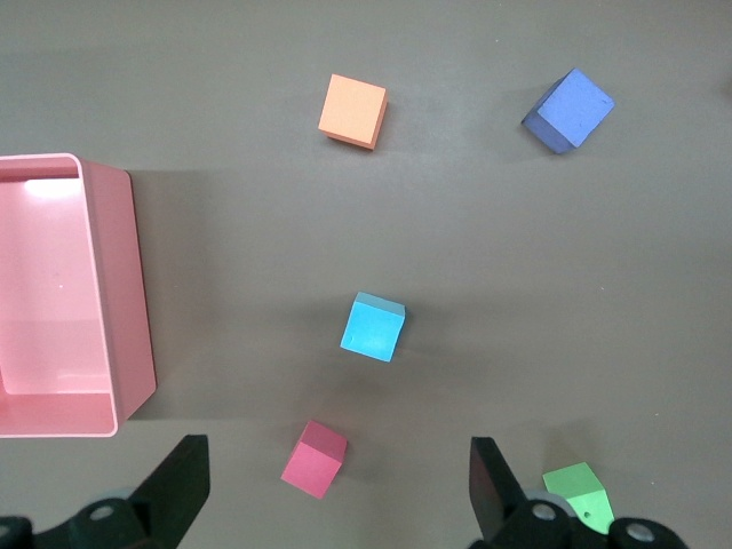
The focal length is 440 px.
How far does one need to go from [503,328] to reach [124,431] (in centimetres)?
54.0

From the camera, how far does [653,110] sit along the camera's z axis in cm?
51.7

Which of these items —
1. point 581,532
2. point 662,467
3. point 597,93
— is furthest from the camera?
point 662,467

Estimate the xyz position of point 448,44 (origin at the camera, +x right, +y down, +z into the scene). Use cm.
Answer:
(9.3, -27.8, 51.9)

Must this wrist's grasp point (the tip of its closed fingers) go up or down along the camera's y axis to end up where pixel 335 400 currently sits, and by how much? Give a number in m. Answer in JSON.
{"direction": "down", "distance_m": 0.100}

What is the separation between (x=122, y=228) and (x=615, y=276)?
2.005 ft

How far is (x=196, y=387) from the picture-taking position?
60.2 centimetres

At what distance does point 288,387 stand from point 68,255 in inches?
13.26

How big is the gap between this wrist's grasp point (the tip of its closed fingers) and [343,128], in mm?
388

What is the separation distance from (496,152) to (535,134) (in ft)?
0.161

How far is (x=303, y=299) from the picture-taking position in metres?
0.574

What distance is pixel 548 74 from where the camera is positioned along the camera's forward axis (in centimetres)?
51.8

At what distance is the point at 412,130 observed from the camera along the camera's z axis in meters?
0.536

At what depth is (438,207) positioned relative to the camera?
54.7 centimetres

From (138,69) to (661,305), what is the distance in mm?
713

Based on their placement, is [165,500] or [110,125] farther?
[110,125]

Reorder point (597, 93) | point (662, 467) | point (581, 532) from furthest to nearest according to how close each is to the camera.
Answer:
point (662, 467) > point (597, 93) > point (581, 532)

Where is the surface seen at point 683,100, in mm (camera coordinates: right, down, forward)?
(367, -210, 513)

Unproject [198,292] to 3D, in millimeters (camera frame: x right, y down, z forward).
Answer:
(-225, 17, 581)

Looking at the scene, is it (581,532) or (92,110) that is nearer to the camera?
(581,532)

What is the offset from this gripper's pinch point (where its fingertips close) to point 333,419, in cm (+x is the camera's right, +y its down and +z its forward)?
(-3.8, 12.6, 43.2)

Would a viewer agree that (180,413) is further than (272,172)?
Yes

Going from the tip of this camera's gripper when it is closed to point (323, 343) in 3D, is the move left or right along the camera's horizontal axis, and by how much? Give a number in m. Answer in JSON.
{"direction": "left", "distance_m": 0.051}

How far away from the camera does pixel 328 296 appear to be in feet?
1.876

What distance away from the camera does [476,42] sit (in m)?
0.518

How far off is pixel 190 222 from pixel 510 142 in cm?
41.2

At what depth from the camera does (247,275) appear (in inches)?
22.59
